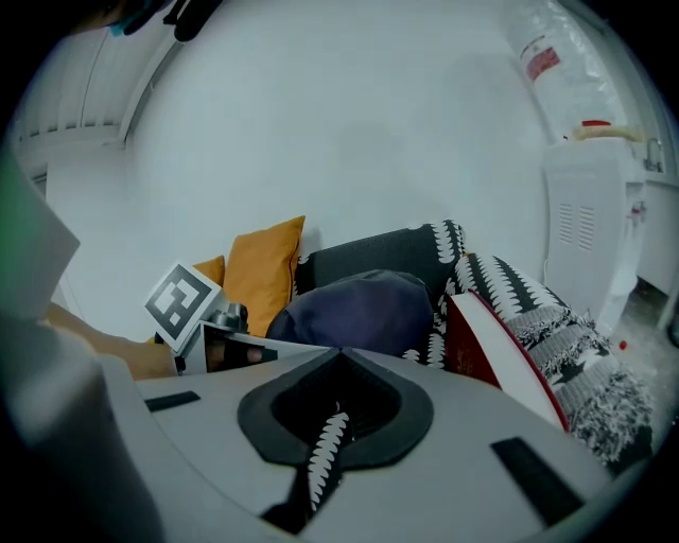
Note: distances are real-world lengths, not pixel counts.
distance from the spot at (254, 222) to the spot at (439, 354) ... 810 mm.
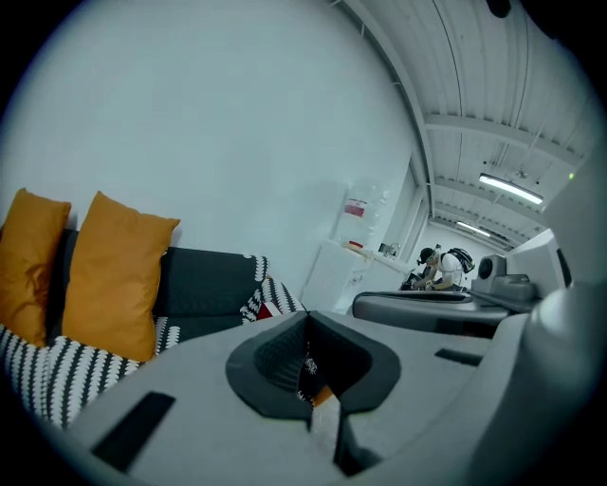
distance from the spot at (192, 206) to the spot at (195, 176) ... 129 mm.
